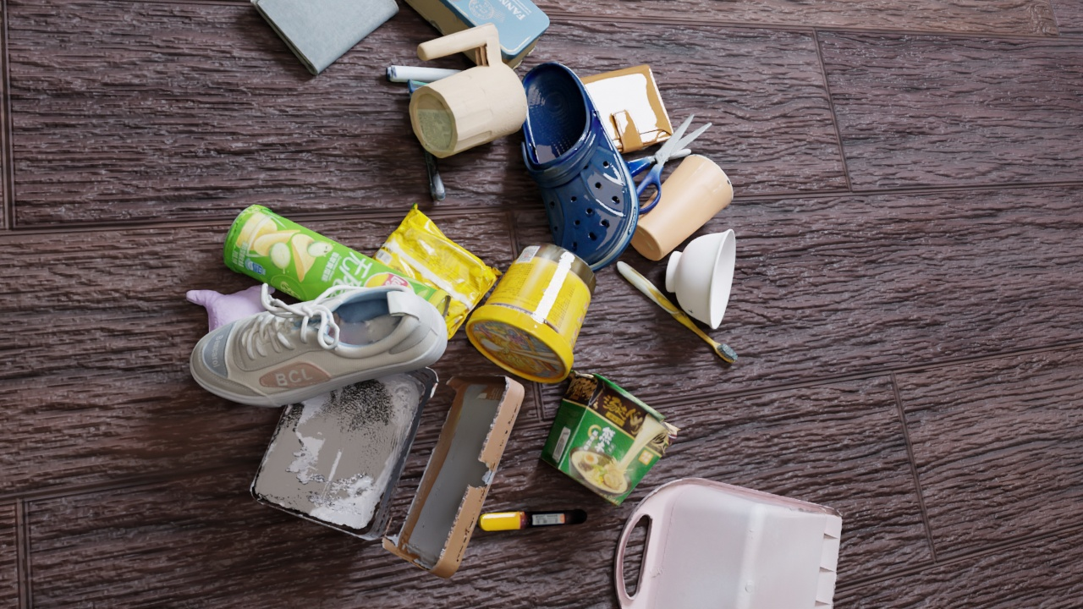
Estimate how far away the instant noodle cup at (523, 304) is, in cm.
83.3
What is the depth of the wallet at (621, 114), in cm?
96.3
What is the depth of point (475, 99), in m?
0.80
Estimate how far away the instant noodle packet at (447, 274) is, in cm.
83.5
